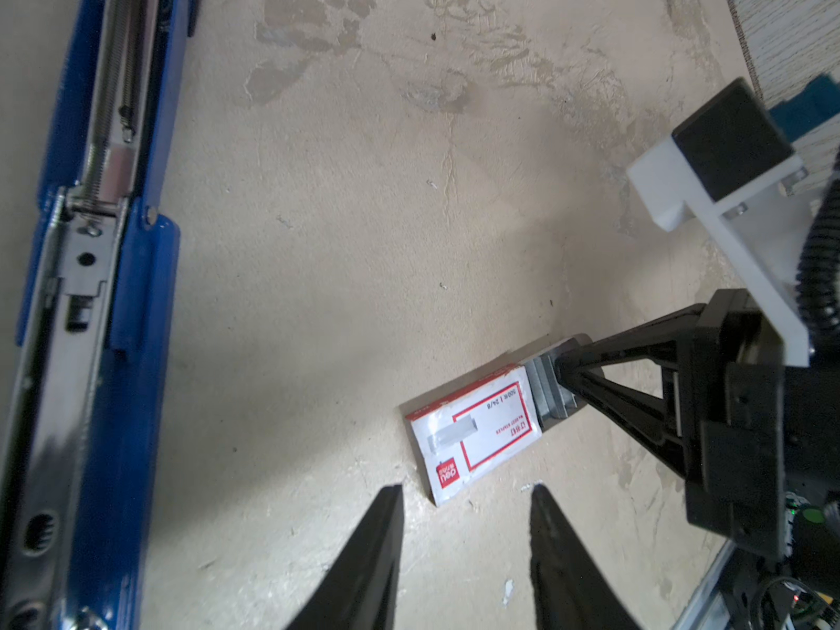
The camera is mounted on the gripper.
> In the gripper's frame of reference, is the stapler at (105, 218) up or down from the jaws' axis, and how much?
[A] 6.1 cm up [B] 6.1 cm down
A
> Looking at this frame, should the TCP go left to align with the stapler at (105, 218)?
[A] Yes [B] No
A
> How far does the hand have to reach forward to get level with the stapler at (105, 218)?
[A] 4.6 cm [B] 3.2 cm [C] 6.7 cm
A
